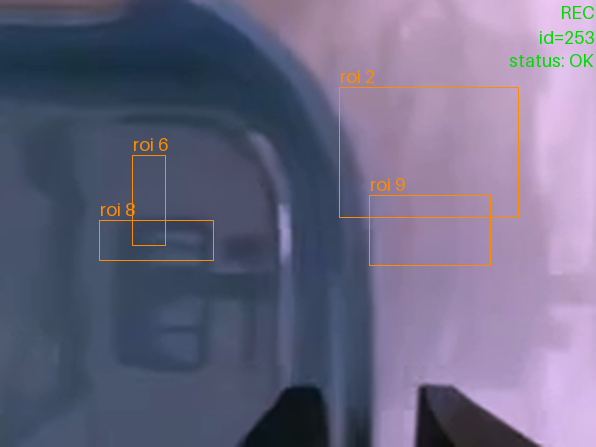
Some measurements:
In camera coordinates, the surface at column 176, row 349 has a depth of 0.15 meters.
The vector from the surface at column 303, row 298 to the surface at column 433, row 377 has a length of 0.03 meters.
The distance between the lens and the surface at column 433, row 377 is 0.16 meters.
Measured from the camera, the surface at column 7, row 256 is 0.15 meters away.
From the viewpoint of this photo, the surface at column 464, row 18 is 0.15 meters away.
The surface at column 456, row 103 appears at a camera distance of 0.15 meters.
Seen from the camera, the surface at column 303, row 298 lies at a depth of 0.15 meters.
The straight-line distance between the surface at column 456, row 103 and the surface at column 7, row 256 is 0.08 meters.
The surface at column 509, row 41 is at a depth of 0.15 meters.
